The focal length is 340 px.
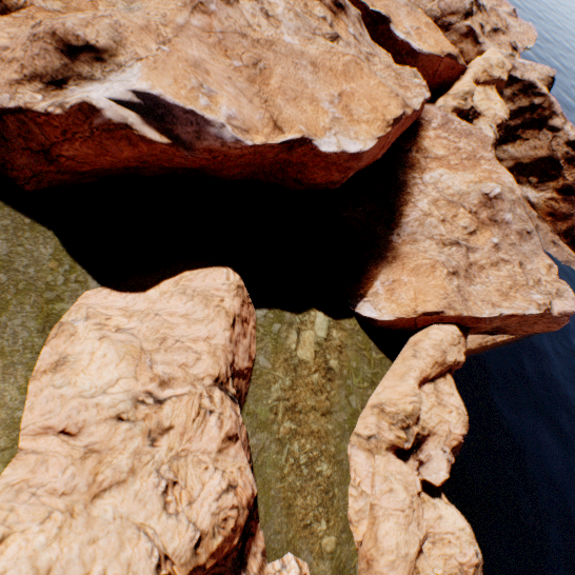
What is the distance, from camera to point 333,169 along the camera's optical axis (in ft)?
78.3

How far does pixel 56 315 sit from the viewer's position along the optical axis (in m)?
15.0

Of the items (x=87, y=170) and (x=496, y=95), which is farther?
(x=496, y=95)

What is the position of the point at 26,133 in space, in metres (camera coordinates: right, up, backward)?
(-11.46, 6.72, -15.15)

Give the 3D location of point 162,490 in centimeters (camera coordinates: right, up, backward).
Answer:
(-459, -749, -1196)

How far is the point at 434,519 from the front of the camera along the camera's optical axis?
22.9 meters

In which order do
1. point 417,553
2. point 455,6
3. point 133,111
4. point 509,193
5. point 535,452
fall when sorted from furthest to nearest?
point 455,6 > point 509,193 > point 535,452 > point 417,553 > point 133,111

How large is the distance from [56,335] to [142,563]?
956 cm

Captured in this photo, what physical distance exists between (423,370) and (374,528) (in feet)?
35.8

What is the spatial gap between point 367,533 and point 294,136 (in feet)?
77.6

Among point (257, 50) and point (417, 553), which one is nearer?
point (417, 553)

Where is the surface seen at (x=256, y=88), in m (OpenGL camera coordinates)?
(-1.95, 12.34, -21.83)

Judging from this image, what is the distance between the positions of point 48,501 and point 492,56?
70051mm

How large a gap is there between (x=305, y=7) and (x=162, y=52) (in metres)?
21.1

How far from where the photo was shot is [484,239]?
3394 cm

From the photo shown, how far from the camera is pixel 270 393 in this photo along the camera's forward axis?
20127mm

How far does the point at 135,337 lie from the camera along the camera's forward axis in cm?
1481

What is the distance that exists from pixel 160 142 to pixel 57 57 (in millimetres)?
5136

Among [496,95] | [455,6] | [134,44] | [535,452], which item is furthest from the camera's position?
[455,6]

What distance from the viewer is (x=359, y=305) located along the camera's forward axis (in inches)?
1098

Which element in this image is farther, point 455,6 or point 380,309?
point 455,6

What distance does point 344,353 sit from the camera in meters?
25.5

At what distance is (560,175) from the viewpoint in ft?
182
